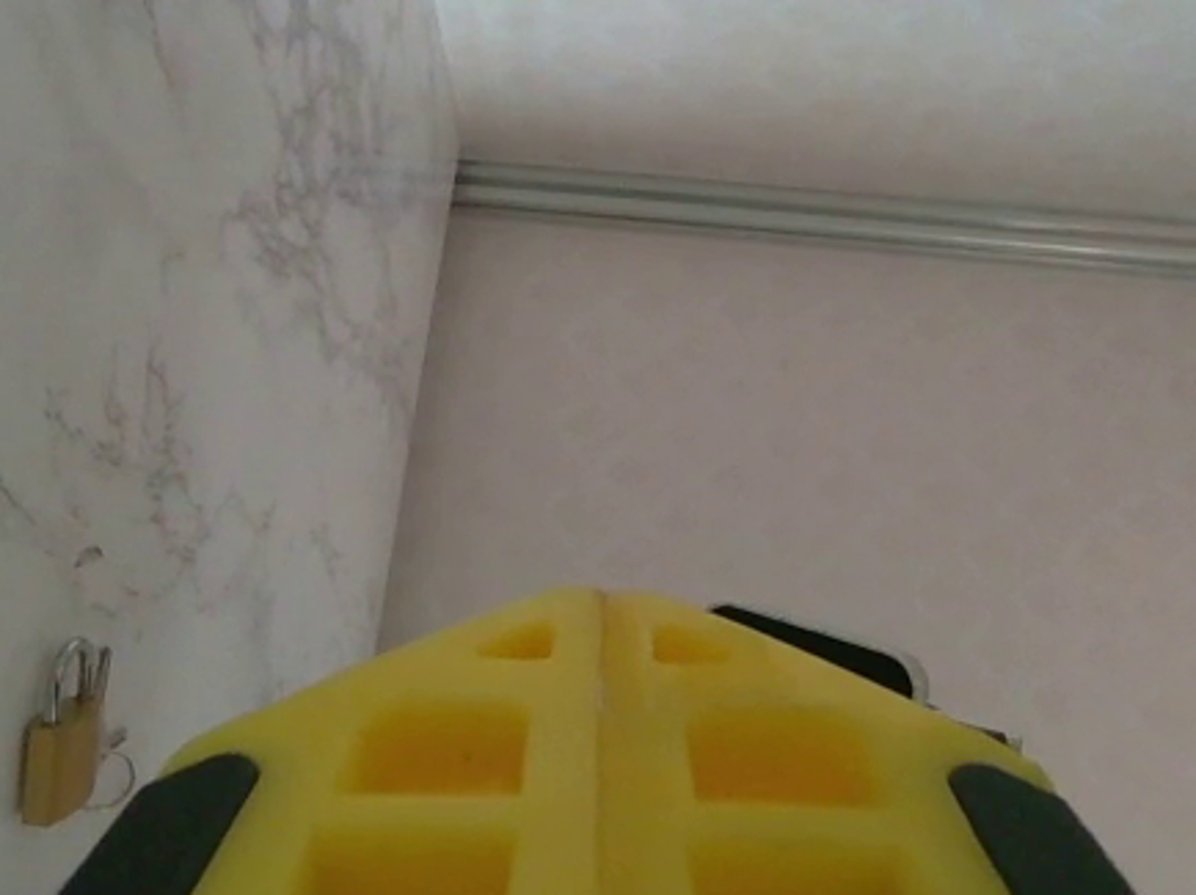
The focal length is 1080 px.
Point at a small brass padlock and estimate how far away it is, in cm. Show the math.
Position in the image: (59, 761)
Edge pixels: (55, 821), (72, 640)
Size in the image = √((72 − 55)² + (821 − 640)²) = 182 px
True size ≈ 4.3 cm
Depth = focal length × true size ÷ size in the image = 1080 × 4.3 ÷ 182 = 25.5 cm
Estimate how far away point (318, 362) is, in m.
0.492
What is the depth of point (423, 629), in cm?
73.3
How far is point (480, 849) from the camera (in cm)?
5.8
